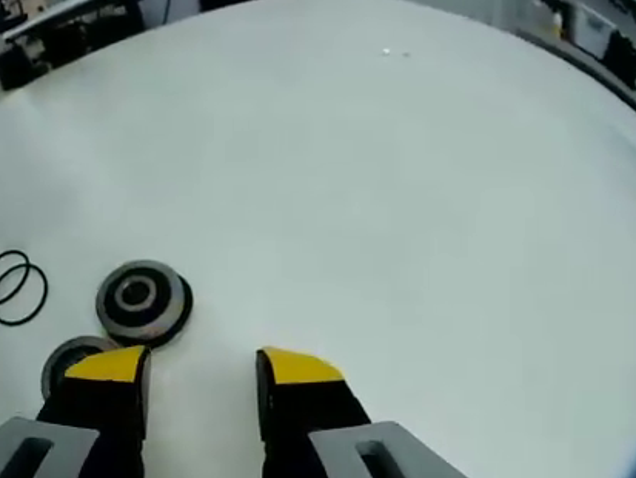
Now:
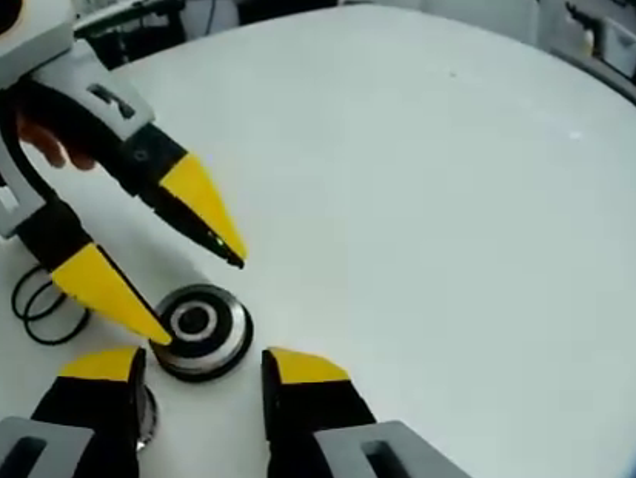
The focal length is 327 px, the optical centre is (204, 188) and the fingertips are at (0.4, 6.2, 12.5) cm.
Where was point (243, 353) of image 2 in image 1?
[182, 322]
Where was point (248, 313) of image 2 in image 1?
[188, 286]
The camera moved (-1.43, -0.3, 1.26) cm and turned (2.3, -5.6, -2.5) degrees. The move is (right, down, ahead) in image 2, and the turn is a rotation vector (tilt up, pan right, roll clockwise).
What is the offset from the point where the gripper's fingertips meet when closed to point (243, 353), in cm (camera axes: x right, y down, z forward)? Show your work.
Match in image 1: (182, 322)
Lens distortion: too large to triangulate
Estimated depth ≈ 11.8 cm
Right of the camera ≈ 1.6 cm
Down from the camera ≈ 6.5 cm
From the fingertips = (right, down, depth) − fingertips = (1.6, 6.5, 11.8) − (0.4, 6.2, 12.5) = (1.2, 0.3, -0.7) cm
If I closed now, would that point be between the fingertips? yes
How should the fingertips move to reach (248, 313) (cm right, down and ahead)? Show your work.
Match in image 1: (188, 286)
Lens distortion: too large to triangulate
Estimated depth ≈ 13.1 cm
Right of the camera ≈ 1.9 cm
Down from the camera ≈ 5.3 cm
From the fingertips = (right, down, depth) − fingertips = (1.9, 5.3, 13.1) − (0.4, 6.2, 12.5) = (1.5, -0.9, 0.6) cm
If I closed now, would that point be between the fingertips? maybe
